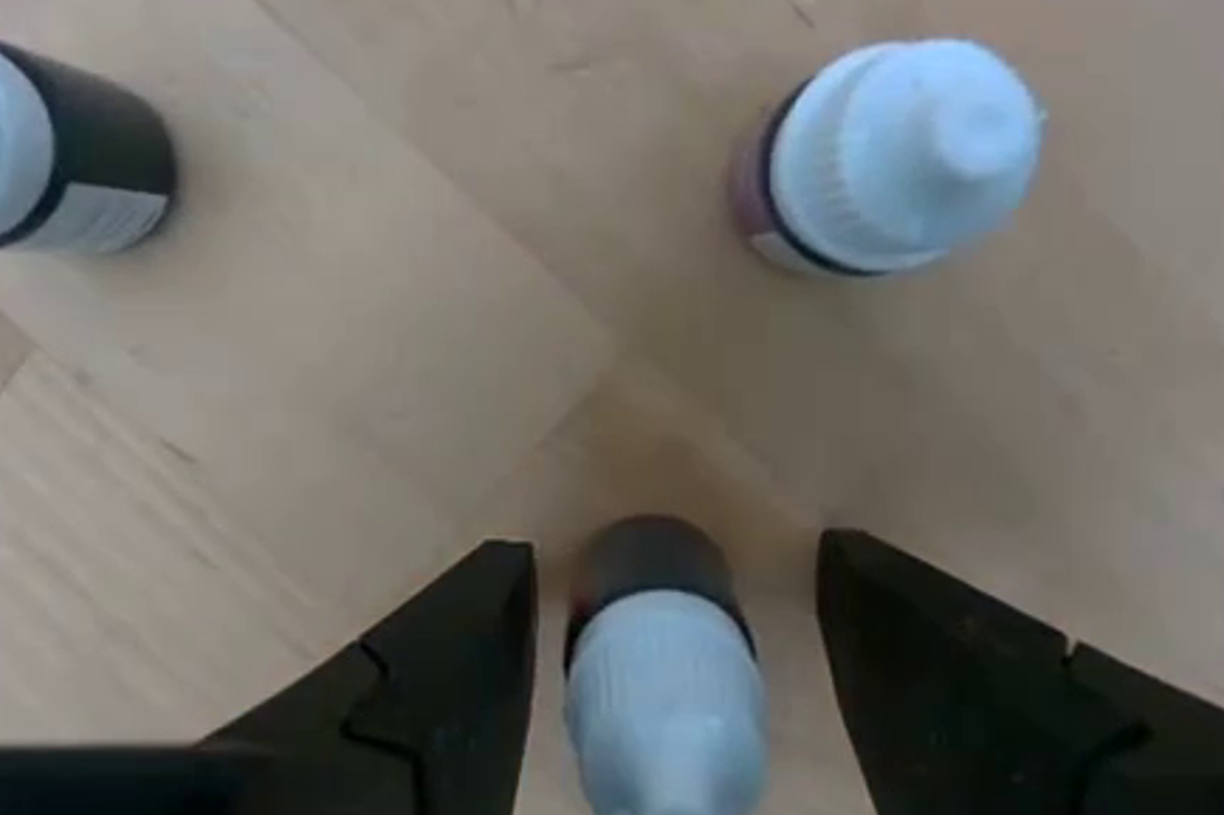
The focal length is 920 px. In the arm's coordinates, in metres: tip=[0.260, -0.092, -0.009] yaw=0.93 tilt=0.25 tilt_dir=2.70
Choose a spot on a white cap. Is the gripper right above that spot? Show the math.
White cap: pixel (666, 692)
Where the gripper would land: (680, 559)
Offset right in the image: about -0.003 m
Offset up in the image: about 0.002 m
Image right, in the arm's axes = (cos(yaw), sin(yaw)) = (cos(0.93), sin(0.93)) = (0.598, 0.802)
Image up, in the arm's axes = (-sin(yaw), cos(yaw)) = (-0.802, 0.598)
Move = offset right * image right + offset up * image up = -0.003 * (0.598, 0.802) + 0.002 * (-0.802, 0.598) = (-0.003, -0.001) m
Goal = tip + move = (0.260, -0.092) + (-0.003, -0.001) = (0.257, -0.093) m
Length of the move = sqrt((-0.003)^2 + (-0.001)^2) = 0.003 m
Lined up (within 0.02 m)? 0.003 < 0.02, so yes
